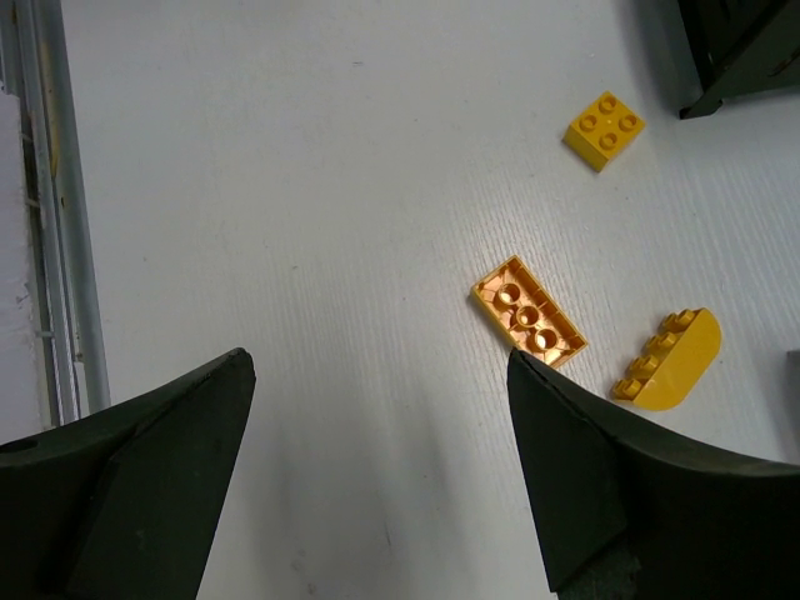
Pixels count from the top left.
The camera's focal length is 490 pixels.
> Which direction, right or left in the image, do you nudge the upturned oblong brick seen at column 530, row 311 to move it farther from the curved brick seen at column 670, row 359?
left
> Were the photo printed and hung upside down on a wall, which of the square brick seen at column 603, row 129 or the upturned oblong brick seen at column 530, row 311 would be seen nearer the floor?
the square brick
> Is the statement 'the upturned oblong brick seen at column 530, row 311 is to the left of the gripper, as the camera sees it' false or true?
false
> If you spun the picture half a turn, which of the square brick seen at column 603, row 129 or the curved brick seen at column 670, row 359 would sit lower in the frame?
the square brick
> Suppose the curved brick seen at column 670, row 359 gets nudged to the left in the picture; would it end up more centred?
yes
